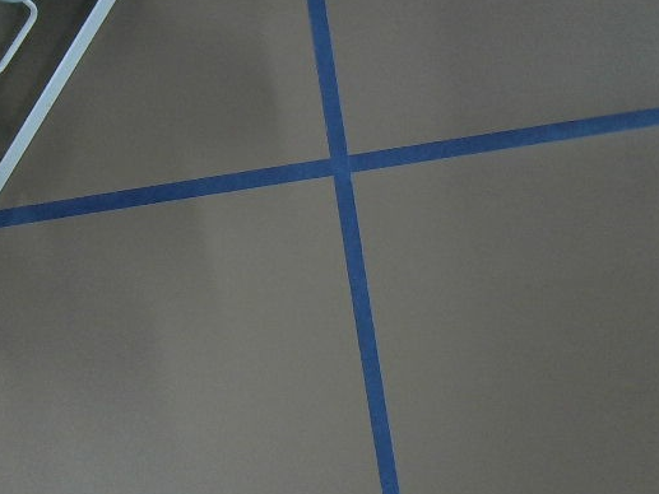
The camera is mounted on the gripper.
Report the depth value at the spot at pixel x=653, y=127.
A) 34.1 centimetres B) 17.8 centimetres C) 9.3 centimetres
A
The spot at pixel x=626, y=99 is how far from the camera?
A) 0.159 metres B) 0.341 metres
B
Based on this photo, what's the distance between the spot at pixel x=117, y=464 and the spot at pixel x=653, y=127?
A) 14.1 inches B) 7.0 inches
A
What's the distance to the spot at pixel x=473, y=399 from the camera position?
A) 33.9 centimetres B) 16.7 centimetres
A
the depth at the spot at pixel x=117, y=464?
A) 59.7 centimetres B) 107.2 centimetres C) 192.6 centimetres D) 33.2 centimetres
D
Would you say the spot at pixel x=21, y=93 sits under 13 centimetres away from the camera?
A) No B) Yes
A
